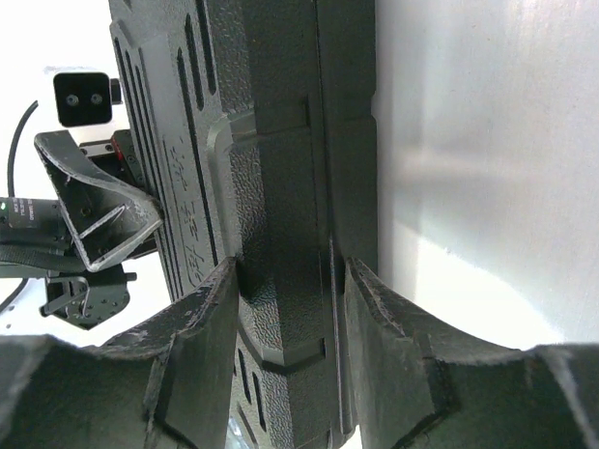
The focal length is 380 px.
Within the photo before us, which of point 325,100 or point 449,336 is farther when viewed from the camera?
point 325,100

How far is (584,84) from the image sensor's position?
0.292 feet

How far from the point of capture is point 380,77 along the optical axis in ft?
0.476

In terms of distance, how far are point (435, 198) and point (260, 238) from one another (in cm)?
6.5

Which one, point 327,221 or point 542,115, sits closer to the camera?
point 542,115

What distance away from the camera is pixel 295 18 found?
11.4cm

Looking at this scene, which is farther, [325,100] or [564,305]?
[325,100]

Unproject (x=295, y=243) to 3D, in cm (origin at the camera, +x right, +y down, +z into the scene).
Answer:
(-0.2, 0.7, 13.4)

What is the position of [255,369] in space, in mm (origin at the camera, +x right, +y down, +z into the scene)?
(-18, 59, 154)

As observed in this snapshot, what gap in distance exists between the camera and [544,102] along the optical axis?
0.320 feet

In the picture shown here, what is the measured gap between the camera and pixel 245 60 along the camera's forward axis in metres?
0.111

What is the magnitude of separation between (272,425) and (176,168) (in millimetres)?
127

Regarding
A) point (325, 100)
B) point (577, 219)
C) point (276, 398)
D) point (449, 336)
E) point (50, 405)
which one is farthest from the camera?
point (276, 398)

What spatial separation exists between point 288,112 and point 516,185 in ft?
0.238

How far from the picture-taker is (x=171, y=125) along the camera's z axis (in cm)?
17.5

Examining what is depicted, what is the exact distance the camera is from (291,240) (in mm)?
133

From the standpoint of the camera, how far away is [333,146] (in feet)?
0.440

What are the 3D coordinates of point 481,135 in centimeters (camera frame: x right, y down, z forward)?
(5.6, -2.7, 11.5)

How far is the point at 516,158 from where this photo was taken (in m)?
0.107

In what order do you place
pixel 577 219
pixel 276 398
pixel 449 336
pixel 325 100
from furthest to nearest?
1. pixel 276 398
2. pixel 325 100
3. pixel 577 219
4. pixel 449 336

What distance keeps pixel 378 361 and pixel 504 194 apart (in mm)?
70

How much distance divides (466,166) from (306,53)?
0.063 meters

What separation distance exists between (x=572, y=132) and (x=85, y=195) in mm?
266
